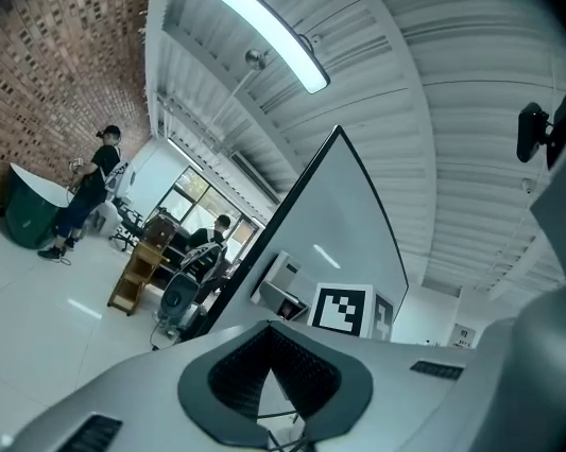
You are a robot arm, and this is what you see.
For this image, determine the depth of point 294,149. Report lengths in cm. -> 228.0 centimeters.
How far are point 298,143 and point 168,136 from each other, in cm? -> 359.8 centimeters.
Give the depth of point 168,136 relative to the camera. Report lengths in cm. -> 332.4 centimeters.
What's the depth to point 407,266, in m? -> 3.048 meters.
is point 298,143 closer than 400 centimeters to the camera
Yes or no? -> Yes.
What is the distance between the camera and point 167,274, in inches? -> 76.1 inches.
